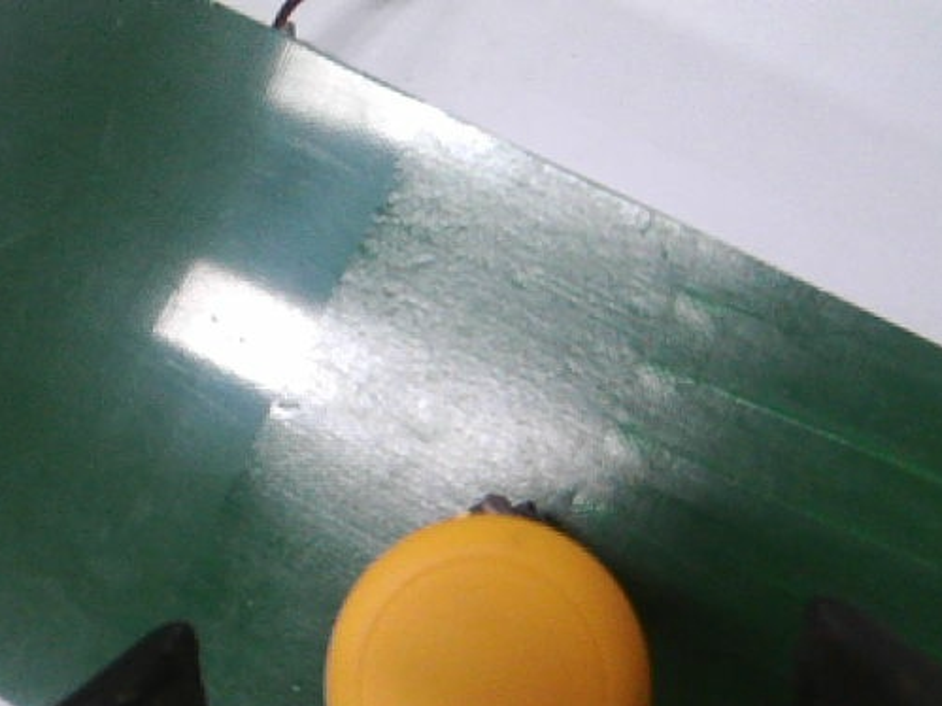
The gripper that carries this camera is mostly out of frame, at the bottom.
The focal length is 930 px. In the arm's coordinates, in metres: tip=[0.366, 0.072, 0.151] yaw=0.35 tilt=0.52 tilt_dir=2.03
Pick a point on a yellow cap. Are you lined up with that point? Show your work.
Yellow cap: pixel (489, 688)
Spot straight below the gripper: (514, 686)
Offset right in the picture: about -0.002 m
Offset up in the picture: about 0.001 m
Picture right, in the arm's axes = (cos(yaw), sin(yaw)) = (cos(0.35), sin(0.35)) = (0.939, 0.343)
Picture up, in the arm's axes = (-sin(yaw), cos(yaw)) = (-0.343, 0.939)
Move = offset right * picture right + offset up * picture up = -0.002 * (0.939, 0.343) + 0.001 * (-0.343, 0.939) = (-0.002, 0.000) m
Target = tip + move = (0.366, 0.072) + (-0.002, 0.000) = (0.364, 0.072) m
Length of the move = sqrt((-0.002)^2 + 0.000^2) = 0.002 m
Lined up (within 0.02 m)? 0.002 < 0.02, so yes
